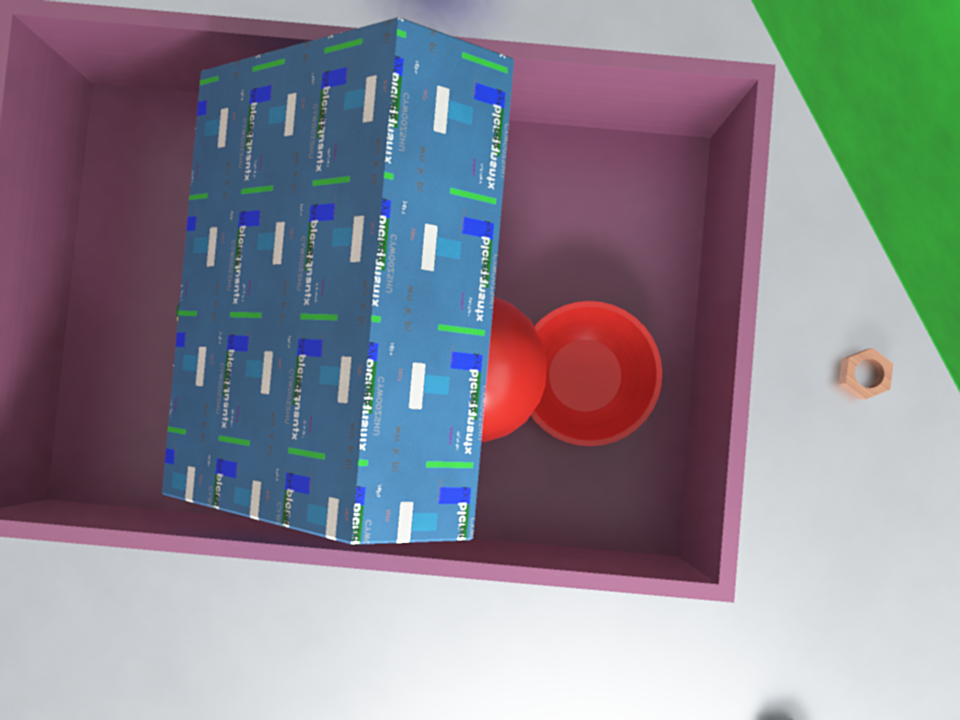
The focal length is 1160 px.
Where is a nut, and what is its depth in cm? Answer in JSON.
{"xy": [881, 374], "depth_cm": 66.9}
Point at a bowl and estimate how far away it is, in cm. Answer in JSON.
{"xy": [596, 374], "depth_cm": 67.1}
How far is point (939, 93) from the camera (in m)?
1.012
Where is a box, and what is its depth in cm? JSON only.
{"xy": [341, 285], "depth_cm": 46.6}
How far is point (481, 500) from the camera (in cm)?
67.1
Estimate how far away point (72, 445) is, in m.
0.672
